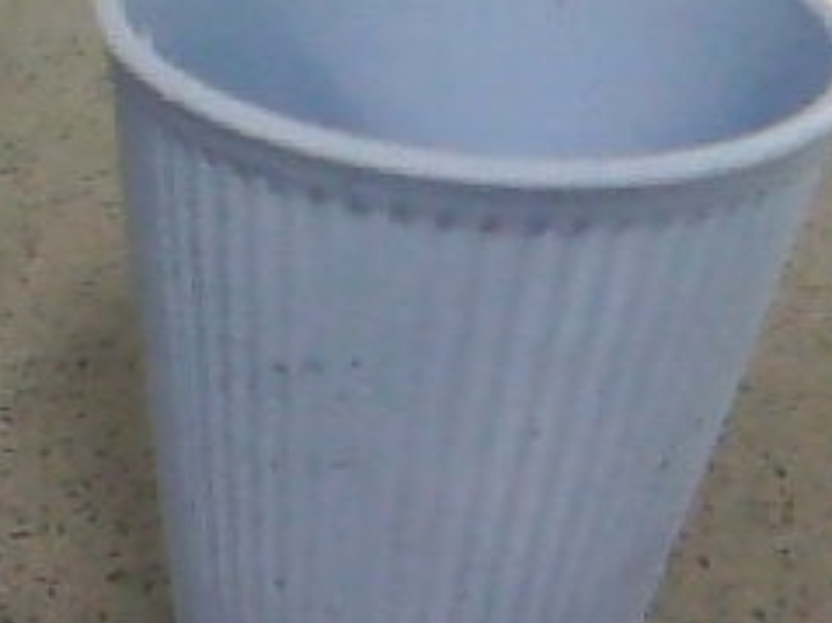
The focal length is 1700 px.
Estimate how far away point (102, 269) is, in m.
0.347
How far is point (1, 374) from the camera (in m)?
0.311
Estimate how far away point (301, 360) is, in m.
0.171
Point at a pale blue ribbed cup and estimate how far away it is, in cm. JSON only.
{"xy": [325, 85], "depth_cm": 21.9}
